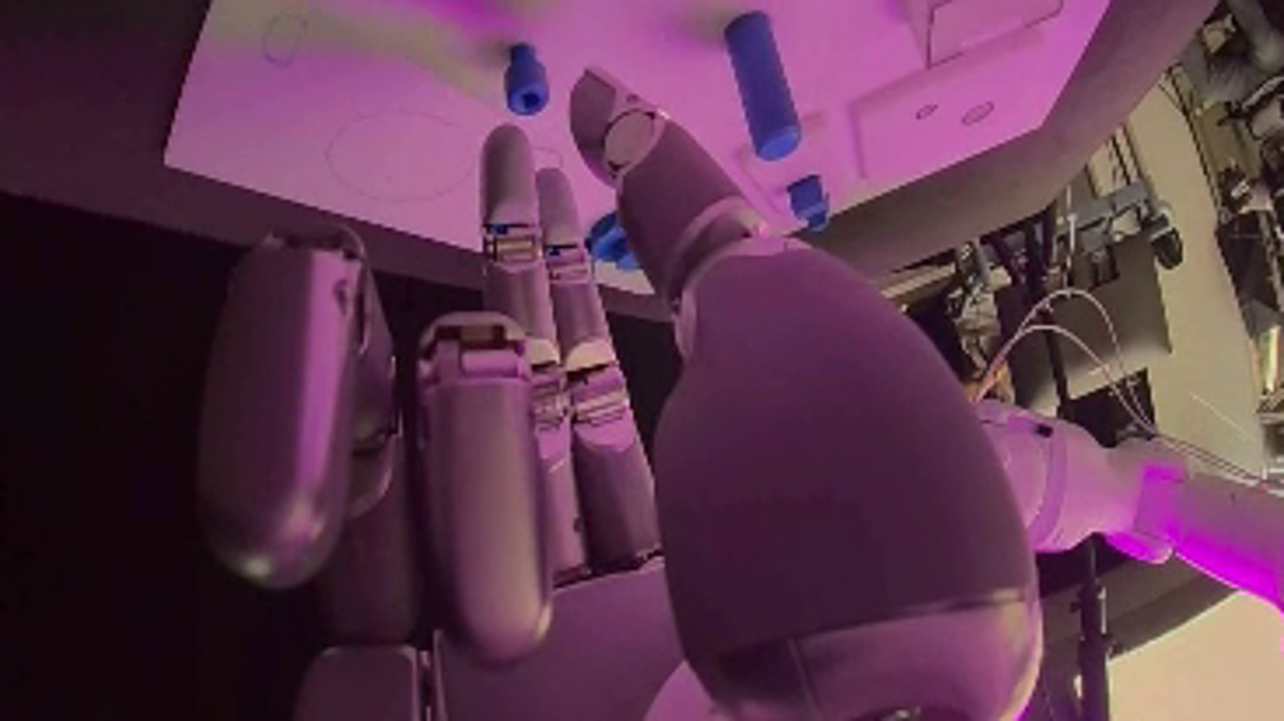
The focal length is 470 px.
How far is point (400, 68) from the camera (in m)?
0.14
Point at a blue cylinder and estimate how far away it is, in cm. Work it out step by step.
Pixel: (757, 68)
Endpoints: (742, 15), (782, 156)
Span in the image = sqrt((782 - 742)^2 + (156 - 15)^2) = 147 px
Actual span: about 4.1 cm
Distance from the camera = focal length * actual span / span in the image = 470 * 4.1 / 147 = 13.1 cm
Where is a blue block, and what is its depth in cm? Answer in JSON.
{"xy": [526, 82], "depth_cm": 12.7}
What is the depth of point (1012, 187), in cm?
46.7
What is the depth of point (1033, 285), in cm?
76.2
